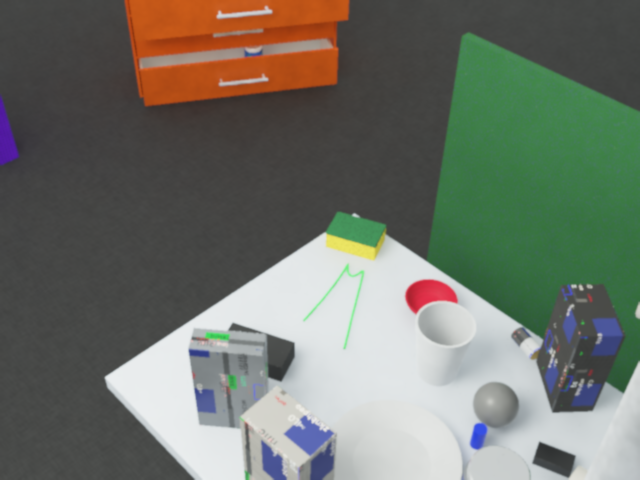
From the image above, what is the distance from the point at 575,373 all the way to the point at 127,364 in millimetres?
670

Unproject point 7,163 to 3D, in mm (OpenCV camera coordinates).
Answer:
(-1002, -245, 2575)

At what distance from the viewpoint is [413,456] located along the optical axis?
1.137 metres

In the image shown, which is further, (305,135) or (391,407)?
(305,135)

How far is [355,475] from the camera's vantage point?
1112 mm

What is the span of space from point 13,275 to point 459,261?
1.231 metres

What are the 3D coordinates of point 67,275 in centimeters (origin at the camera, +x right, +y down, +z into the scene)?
(-69.8, 9.8, 222.1)

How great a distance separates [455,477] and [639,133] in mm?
641

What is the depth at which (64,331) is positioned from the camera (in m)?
2.076

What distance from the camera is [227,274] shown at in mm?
2236

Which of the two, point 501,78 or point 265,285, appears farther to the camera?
point 501,78

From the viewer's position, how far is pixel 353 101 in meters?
2.872

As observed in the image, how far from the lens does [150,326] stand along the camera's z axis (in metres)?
2.094

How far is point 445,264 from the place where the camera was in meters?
1.850

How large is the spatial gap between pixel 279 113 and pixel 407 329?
1633 mm

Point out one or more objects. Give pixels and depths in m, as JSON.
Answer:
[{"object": "bowl", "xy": [428, 294], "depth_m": 1.361}]

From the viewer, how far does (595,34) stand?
325.9 centimetres

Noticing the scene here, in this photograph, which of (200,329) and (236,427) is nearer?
(200,329)
